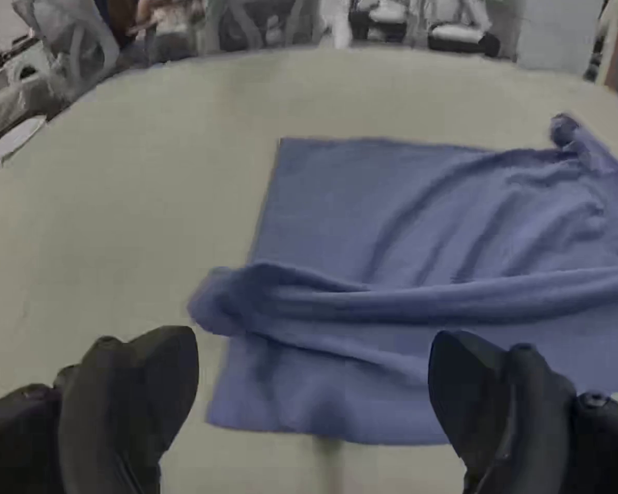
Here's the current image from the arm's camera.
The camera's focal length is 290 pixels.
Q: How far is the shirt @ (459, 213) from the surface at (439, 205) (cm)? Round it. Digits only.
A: 2
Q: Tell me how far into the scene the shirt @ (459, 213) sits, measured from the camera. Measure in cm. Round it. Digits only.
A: 27
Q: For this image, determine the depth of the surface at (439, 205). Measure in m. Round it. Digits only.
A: 0.28
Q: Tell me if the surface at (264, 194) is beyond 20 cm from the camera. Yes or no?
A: yes
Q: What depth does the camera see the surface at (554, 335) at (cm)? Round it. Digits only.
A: 18
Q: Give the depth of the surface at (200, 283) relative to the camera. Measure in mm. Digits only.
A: 246
